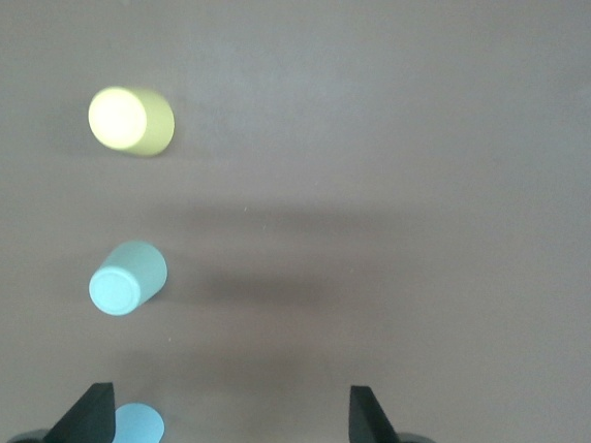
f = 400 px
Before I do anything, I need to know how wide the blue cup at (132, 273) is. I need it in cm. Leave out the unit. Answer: 6.4
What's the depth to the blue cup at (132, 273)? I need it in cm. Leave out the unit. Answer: 42.9
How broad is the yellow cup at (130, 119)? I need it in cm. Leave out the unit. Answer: 6.2
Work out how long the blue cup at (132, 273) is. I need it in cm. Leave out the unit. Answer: 9.7
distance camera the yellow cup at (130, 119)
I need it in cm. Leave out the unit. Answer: 38.0
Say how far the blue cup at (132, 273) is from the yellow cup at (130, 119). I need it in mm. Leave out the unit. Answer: 158
